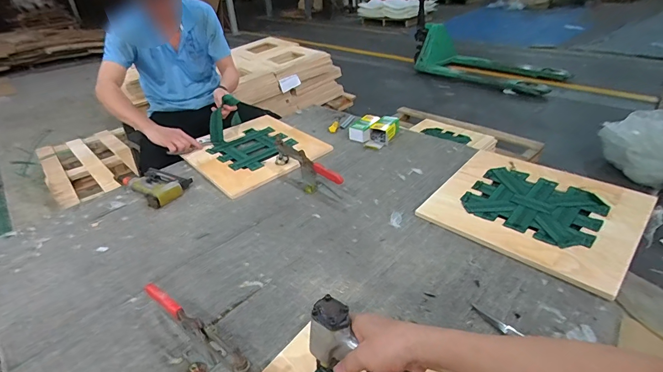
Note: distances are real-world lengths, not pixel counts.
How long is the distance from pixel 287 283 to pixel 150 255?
34.5 cm

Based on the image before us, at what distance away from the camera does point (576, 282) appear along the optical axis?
67.9 centimetres

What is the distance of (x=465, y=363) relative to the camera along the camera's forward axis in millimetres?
379

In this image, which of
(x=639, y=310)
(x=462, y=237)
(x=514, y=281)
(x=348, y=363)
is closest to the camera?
(x=348, y=363)

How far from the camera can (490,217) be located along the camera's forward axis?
0.846 meters

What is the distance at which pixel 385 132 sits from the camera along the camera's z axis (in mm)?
1242

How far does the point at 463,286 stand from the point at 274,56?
7.474ft

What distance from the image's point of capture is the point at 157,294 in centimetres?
61.9

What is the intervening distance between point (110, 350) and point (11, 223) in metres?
1.761

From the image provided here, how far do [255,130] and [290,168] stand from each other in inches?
12.86

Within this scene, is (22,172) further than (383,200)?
Yes

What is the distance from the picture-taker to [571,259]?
71.3 cm

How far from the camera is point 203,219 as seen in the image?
938 millimetres

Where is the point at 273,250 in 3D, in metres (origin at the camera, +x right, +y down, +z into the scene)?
(-0.135, 0.151, 0.822)

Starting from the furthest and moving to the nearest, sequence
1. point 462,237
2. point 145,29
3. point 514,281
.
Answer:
1. point 145,29
2. point 462,237
3. point 514,281

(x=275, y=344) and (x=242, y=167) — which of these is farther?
(x=242, y=167)

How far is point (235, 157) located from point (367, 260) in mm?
626

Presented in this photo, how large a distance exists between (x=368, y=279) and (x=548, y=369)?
406 millimetres

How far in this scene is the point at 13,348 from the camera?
631 mm

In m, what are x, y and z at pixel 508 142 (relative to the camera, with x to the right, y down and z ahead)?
(1.005, -0.248, 2.005)

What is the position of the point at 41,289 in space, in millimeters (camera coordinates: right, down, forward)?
(-610, 219, 742)

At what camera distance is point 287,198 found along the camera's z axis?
0.995 m

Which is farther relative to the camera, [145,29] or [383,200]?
[145,29]
